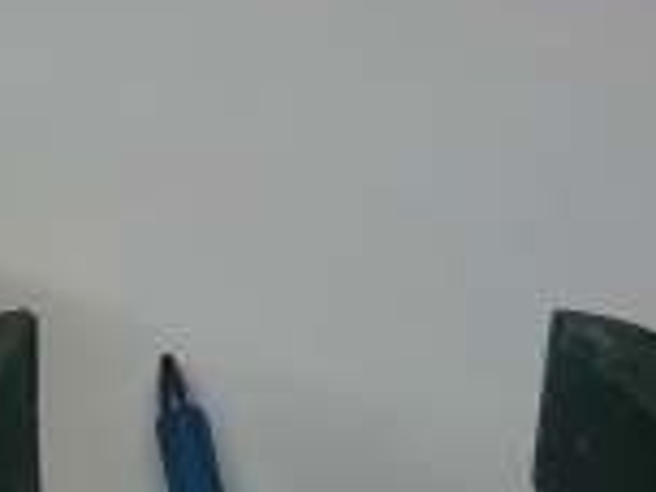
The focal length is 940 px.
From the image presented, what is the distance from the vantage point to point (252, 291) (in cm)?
22.5

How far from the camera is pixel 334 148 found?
259 mm

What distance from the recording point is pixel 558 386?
0.338 ft

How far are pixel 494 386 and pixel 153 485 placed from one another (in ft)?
0.255

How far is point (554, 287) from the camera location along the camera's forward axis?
0.756 feet

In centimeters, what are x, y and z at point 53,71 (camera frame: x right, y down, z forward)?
(-8.2, -5.2, 27.6)

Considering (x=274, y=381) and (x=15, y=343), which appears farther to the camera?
(x=274, y=381)

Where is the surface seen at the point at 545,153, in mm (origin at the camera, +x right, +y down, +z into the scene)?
(57, -24, 261)

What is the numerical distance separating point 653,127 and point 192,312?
13.7cm

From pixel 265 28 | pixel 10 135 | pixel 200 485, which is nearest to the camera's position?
pixel 200 485

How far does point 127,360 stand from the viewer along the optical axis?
0.209 m

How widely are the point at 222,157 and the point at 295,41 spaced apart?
2.14 inches

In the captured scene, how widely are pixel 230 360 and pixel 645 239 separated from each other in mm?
107

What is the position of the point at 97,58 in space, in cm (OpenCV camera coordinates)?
(-7.0, -5.6, 28.0)

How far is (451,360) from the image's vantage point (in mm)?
215

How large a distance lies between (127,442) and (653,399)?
13.3 centimetres

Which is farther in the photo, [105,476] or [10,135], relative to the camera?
[10,135]

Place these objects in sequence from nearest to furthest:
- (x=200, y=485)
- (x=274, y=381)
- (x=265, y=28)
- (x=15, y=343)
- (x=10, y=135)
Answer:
(x=15, y=343), (x=200, y=485), (x=274, y=381), (x=10, y=135), (x=265, y=28)

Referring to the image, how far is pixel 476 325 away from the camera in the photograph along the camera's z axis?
221 millimetres

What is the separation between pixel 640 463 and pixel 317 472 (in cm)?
11.4

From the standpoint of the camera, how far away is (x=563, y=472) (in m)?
0.102

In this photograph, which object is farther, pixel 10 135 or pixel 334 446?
pixel 10 135

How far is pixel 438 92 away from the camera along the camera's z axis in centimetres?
27.5
